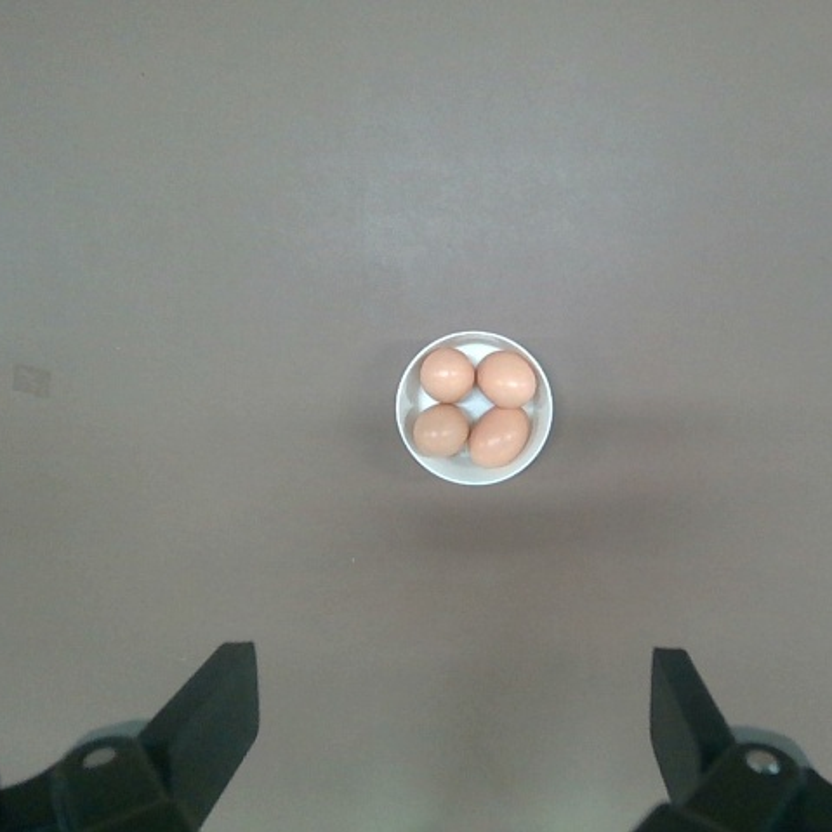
Looking at the picture, what's the actual width of the top egg at [449, 369]? Answer: 3.9 cm.
Please work out how wide the bowl is. Answer: 12.1 cm.
Tell me the distance from the camera to the top egg at [449, 369]. Answer: 50.4 cm.
